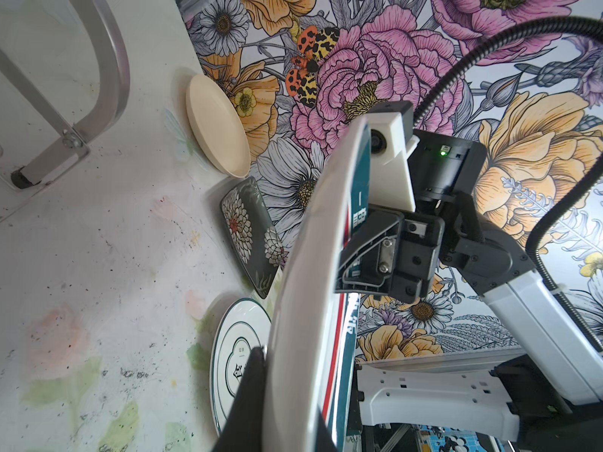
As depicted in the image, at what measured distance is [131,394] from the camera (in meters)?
0.226

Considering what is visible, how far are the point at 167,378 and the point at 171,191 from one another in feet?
0.718

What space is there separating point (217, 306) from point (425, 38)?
61.7 cm

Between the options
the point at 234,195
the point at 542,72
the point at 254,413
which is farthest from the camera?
the point at 542,72

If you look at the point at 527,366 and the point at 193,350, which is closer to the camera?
the point at 193,350

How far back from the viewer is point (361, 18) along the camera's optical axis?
53.1cm

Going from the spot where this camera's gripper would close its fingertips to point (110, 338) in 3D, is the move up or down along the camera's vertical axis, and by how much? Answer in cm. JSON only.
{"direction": "down", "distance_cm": 4.9}

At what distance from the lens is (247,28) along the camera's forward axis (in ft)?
1.852

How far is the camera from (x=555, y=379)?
1.084 feet

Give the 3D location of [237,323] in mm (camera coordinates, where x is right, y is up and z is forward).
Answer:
(-103, -145, 400)

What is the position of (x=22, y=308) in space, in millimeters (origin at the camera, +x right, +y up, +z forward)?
(-204, -57, 166)

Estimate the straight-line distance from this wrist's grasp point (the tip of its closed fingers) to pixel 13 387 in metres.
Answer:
0.199

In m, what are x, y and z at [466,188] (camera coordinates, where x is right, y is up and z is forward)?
(0.166, 0.036, 0.277)

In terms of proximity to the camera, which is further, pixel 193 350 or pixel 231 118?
pixel 231 118

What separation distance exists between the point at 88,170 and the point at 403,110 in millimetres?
295

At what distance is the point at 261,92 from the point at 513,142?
55.0 centimetres

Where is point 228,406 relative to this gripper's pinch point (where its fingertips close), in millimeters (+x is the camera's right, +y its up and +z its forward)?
(-89, -179, 245)

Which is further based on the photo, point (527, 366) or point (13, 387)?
point (527, 366)

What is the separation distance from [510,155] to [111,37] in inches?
27.51

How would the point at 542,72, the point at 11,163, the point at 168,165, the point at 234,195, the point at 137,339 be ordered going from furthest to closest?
the point at 542,72 > the point at 234,195 > the point at 168,165 > the point at 137,339 > the point at 11,163

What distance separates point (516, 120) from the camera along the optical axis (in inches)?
21.73

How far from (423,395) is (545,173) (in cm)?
49.7

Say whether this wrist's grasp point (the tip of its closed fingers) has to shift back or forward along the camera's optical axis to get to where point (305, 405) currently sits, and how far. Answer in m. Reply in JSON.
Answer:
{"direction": "back", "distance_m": 0.032}

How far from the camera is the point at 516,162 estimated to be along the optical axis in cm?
57.7

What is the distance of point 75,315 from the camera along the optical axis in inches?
7.78

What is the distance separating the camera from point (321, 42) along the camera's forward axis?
55.4cm

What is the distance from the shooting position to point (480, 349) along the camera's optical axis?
0.726 metres
